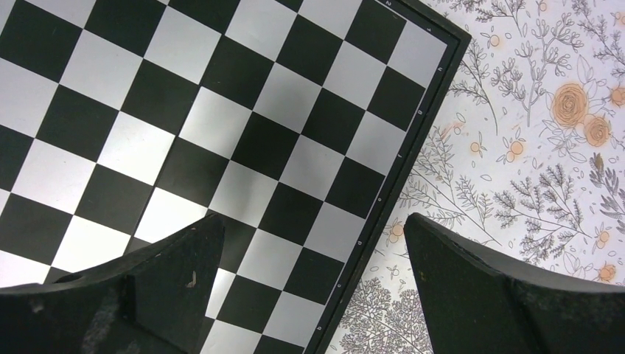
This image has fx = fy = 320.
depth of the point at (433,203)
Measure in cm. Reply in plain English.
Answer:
The estimated depth of the point at (433,203) from the camera is 26.9cm.
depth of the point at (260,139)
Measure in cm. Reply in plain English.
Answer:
The point at (260,139) lies at roughly 21.4cm from the camera.
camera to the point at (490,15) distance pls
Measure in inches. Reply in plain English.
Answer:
In this image, the depth of the point at (490,15) is roughly 10.3in.
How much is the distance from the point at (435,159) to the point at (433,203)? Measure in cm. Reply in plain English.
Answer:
Taking depth into account, the point at (435,159) and the point at (433,203) are 3.7cm apart.
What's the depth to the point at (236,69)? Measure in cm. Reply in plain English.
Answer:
The camera is separated from the point at (236,69) by 20.7cm.
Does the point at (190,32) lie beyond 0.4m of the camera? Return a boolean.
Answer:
false
